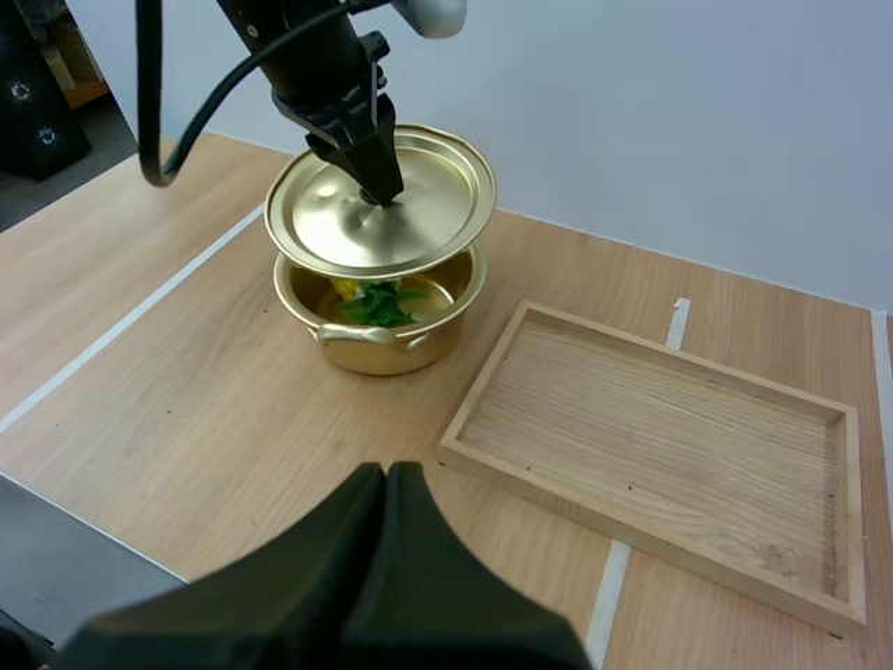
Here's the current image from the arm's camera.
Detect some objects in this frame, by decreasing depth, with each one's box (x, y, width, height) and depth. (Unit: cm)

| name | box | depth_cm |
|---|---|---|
| gold pot | [273, 246, 214, 129] | 48.1 |
| green leafy vegetable | [338, 282, 90, 46] | 41.4 |
| wooden tray | [441, 303, 424, 332] | 36.5 |

